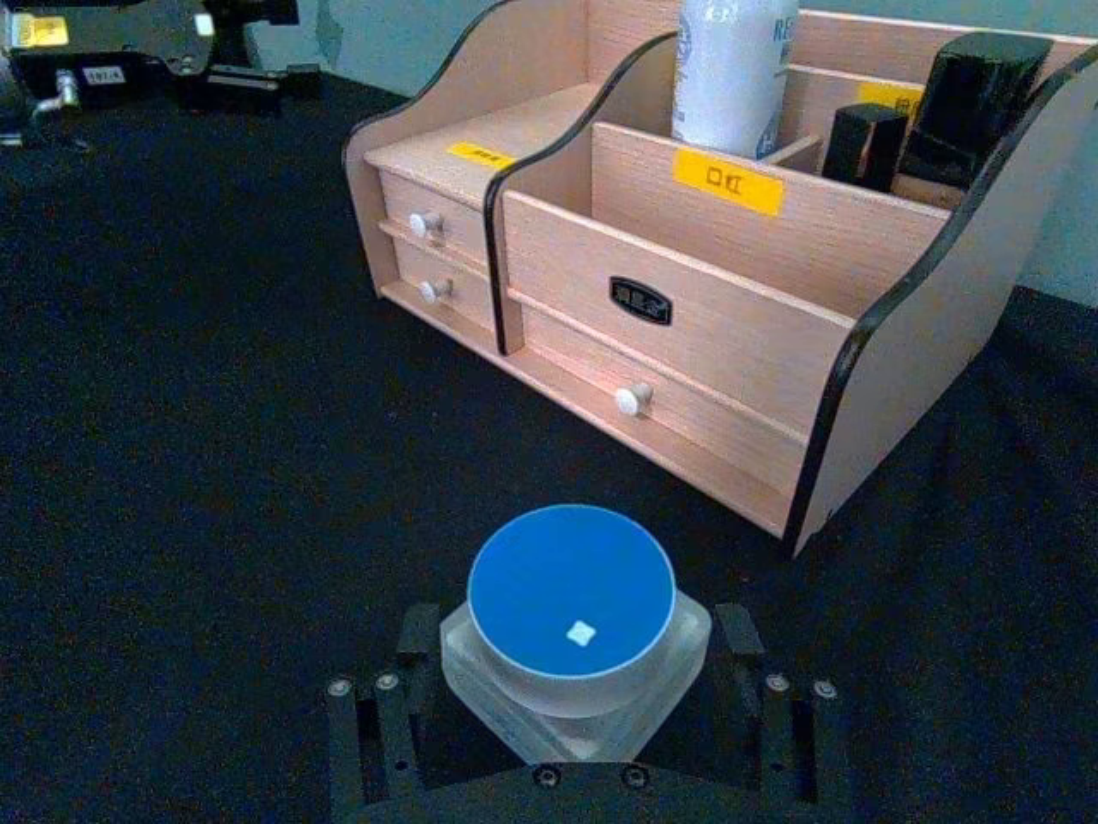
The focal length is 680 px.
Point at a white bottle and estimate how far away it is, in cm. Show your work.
Pixel: (733, 42)
Opposite edges: (678, 73), (784, 80)
Apparent size = √((784 − 678)² + (80 − 73)²) = 106 px
True size ≈ 4.2 cm
Distance = focal length × true size / apparent size = 680 × 4.2 / 106 = 26.9 cm
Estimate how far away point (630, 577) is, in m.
0.172
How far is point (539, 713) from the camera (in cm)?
16.8
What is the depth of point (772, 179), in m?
0.253
